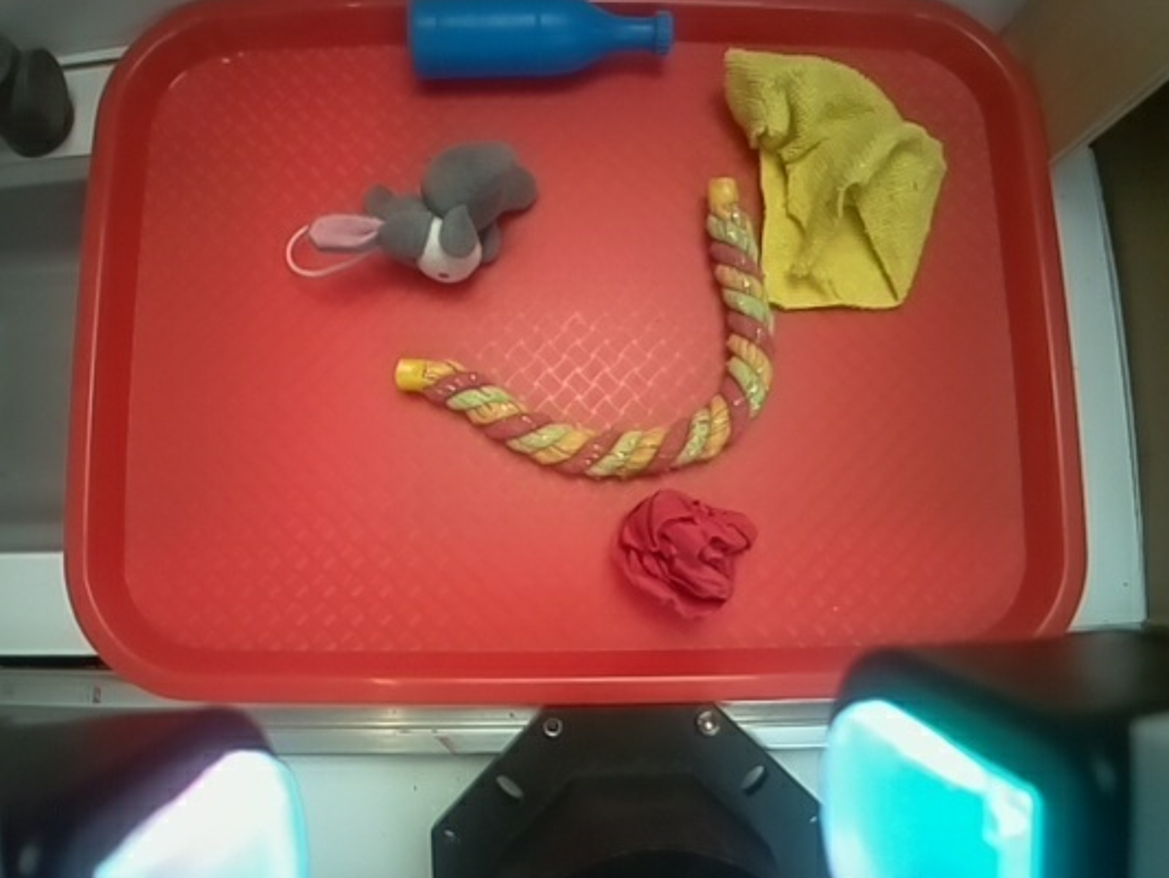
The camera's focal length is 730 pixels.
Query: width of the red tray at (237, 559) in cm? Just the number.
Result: 25.7
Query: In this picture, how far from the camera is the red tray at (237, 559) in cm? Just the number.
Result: 28.7
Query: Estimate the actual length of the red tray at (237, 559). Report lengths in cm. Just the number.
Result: 41.0
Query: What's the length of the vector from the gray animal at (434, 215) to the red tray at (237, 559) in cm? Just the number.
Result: 15.6
